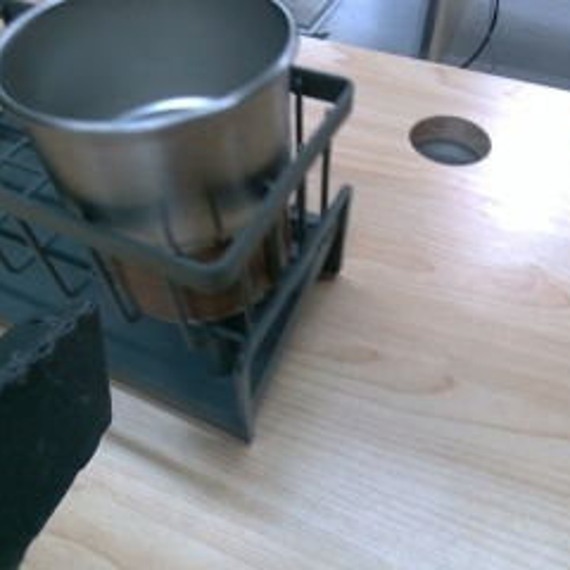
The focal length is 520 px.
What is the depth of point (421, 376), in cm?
22.0
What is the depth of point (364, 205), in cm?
28.2
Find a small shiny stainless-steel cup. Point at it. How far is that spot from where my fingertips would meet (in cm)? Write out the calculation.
Where the fingertips would meet: pixel (351, 314), depth: about 11.2 cm
Small shiny stainless-steel cup: pixel (141, 84), depth: about 17.3 cm
Forward = object depth - fingertip depth = 17.3 - 11.2 = 6.1 cm
Right of the fingertips: about -6.6 cm
Down from the fingertips: about -7.4 cm
Distance = sqrt(forward^2 + right^2 + down^2) = sqrt(6.1^2 + (-6.6)^2 + (-7.4)^2) = 11.6 cm
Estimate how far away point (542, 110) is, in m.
0.335
